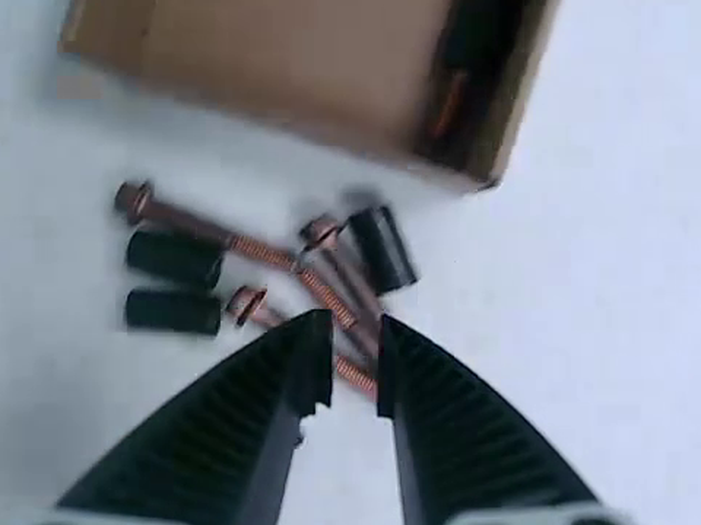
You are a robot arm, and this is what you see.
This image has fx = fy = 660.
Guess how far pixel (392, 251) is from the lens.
I'd say 0.248 m.
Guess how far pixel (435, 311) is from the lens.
I'd say 0.263 m.
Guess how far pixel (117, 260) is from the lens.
I'd say 0.267 m.
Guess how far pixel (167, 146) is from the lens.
I'd say 0.264 m.
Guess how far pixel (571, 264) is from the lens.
I'd say 0.260 m.
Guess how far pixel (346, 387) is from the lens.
I'd say 0.266 m.
